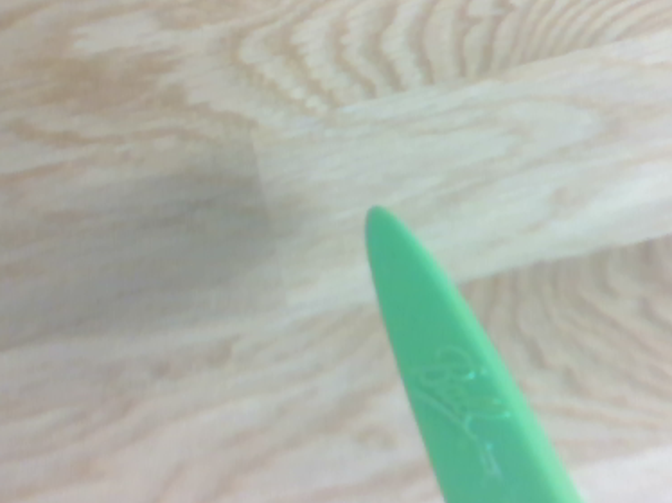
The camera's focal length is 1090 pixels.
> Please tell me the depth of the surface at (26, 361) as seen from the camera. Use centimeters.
roughly 27 centimeters
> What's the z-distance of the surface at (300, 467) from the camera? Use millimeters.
roughly 258 millimeters
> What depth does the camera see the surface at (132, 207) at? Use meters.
roughly 0.27 meters
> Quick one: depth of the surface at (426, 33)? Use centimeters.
roughly 27 centimeters
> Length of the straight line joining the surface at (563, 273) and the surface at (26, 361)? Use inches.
roughly 5 inches
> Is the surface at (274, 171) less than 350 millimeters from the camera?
yes
